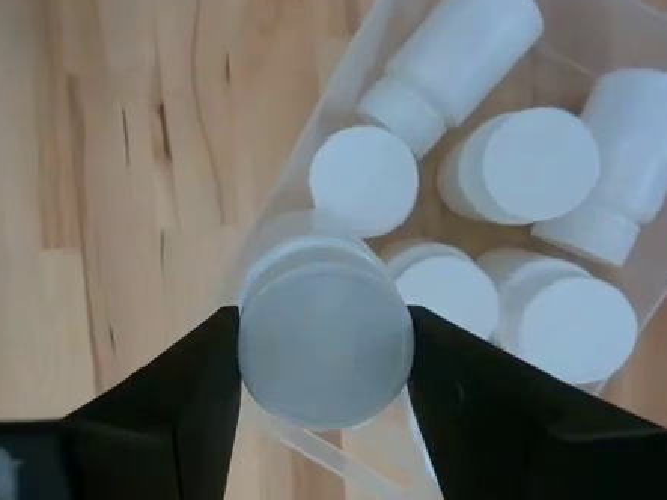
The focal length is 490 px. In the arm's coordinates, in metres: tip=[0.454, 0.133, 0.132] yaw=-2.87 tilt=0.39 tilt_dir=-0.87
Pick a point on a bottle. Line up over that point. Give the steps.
Bottle: pixel (324, 339)
Spot straight below the gripper: (328, 331)
Gap right in the image ~ 0.000 m
Gap up in the image ~ 0.001 m
Image right, in the arm's axes = (cos(yaw), sin(yaw)) = (cos(-2.87), sin(-2.87)) = (-0.963, -0.268)
Image up, in the arm's axes = (-sin(yaw), cos(yaw)) = (0.268, -0.963)
Move = gap right * image right + gap up * image up = 0.000 * (-0.963, -0.268) + 0.001 * (0.268, -0.963) = (0.000, -0.001) m
Goal = tip + move = (0.454, 0.133) + (0.000, -0.001) = (0.454, 0.132) m
Length of the move = sqrt(0.000**2 + (-0.001)**2) = 0.001 m
Lined up to begin with (within 0.02 m)? 0.001 < 0.02, so yes
